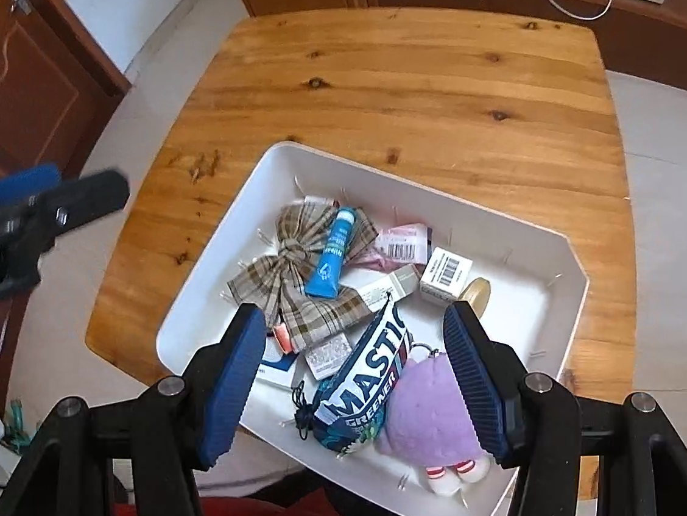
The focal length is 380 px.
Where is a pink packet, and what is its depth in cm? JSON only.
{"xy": [399, 246], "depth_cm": 35.3}
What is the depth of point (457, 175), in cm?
41.0
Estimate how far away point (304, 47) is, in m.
0.60
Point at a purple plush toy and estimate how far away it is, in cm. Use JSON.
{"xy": [427, 430], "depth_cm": 25.0}
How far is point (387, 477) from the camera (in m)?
0.26
